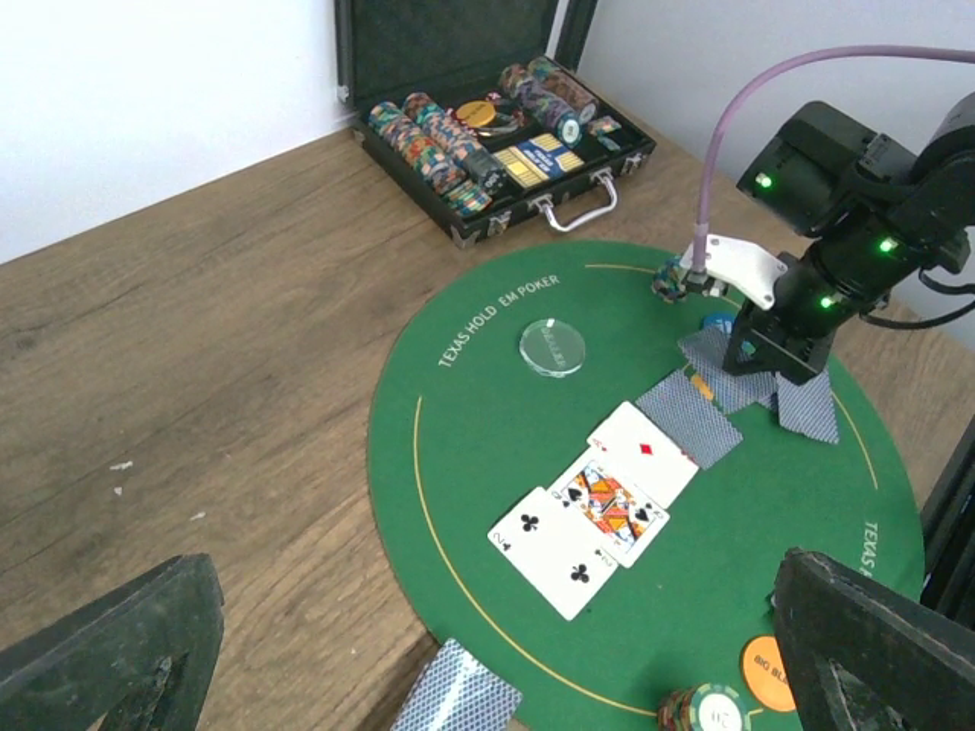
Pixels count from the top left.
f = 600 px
Is the top card at (634, 448) farther from the camera than the orange disc at (764, 669), or is it the other way around? The top card is the more distant one.
Check the length of the top card at (634, 448). My estimate is 0.084 m.
